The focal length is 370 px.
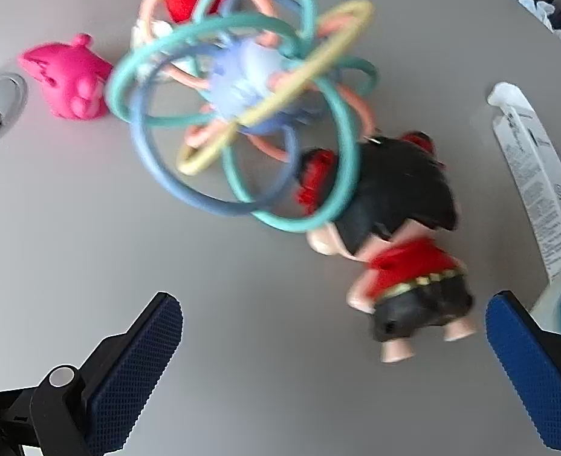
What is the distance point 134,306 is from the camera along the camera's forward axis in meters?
0.139

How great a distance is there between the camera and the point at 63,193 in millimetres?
155

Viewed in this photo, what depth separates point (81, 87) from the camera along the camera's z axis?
14.8 centimetres

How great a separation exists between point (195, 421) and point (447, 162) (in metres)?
0.182

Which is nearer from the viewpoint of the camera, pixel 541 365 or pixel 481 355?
pixel 541 365

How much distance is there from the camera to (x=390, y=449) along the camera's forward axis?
12.6cm

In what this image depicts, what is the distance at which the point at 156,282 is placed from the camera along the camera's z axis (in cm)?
14.5

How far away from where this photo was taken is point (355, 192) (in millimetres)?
134

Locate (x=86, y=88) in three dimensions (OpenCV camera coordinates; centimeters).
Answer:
(-9.2, -6.1, 14.8)

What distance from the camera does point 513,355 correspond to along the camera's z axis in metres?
0.080

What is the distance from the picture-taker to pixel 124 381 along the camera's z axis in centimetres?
7.8

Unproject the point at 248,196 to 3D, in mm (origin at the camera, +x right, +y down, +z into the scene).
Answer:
(-14, -13, 162)

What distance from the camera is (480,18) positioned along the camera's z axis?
0.961 feet

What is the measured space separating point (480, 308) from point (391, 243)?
0.228ft

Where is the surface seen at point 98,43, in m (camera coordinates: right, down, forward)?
(-0.122, -0.114, 0.200)

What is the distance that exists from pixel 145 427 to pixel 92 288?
0.193 feet

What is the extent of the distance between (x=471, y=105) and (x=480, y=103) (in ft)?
0.036

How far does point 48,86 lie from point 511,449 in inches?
10.98

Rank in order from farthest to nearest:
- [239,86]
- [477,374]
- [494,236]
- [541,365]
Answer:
[494,236] → [477,374] → [239,86] → [541,365]

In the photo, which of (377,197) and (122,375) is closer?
(122,375)

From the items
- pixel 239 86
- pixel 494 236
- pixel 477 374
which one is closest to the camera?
pixel 239 86

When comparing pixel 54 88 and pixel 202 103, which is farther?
pixel 202 103

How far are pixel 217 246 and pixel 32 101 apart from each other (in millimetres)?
145
